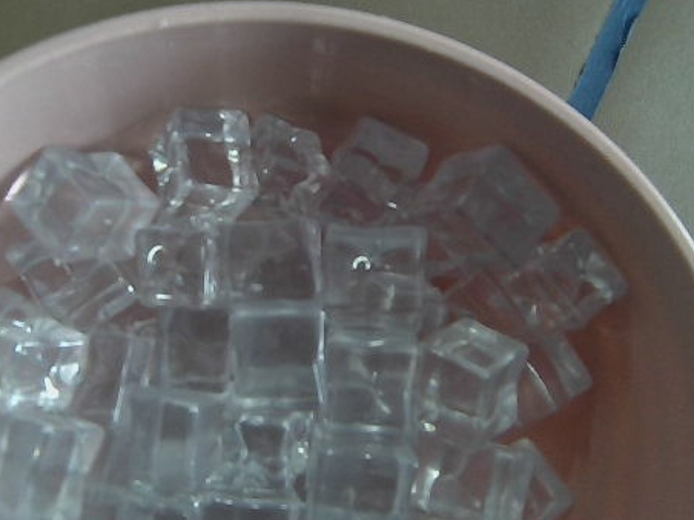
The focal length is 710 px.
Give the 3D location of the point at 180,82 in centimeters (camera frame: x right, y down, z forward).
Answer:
(-3.7, -3.9, 15.4)

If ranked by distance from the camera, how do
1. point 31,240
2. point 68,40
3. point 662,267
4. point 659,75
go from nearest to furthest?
point 68,40, point 662,267, point 31,240, point 659,75

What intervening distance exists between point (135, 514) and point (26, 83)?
10.5 cm

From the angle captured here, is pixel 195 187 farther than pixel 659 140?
No

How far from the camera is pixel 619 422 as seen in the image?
18.2 centimetres

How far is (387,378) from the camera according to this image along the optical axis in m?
0.175

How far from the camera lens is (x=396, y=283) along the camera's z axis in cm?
17.3

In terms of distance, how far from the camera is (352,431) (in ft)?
0.577

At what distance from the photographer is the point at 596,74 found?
0.770 feet

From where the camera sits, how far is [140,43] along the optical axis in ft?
0.422

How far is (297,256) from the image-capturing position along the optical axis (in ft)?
0.567

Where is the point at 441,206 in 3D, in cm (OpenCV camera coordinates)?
(2.3, -1.3, 17.4)

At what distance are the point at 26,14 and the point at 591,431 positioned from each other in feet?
0.673

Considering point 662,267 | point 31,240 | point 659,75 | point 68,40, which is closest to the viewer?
point 68,40

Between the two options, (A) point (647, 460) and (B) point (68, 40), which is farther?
(A) point (647, 460)

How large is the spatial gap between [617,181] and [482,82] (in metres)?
0.033

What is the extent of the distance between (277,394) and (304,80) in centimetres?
7.5

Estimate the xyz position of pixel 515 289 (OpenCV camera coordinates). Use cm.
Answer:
(4.1, 0.7, 17.5)

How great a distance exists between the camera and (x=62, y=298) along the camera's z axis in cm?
17.0

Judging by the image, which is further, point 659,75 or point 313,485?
point 659,75

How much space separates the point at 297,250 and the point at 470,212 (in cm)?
4.3

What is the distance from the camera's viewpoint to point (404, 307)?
0.569ft

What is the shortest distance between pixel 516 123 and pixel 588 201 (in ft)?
0.081
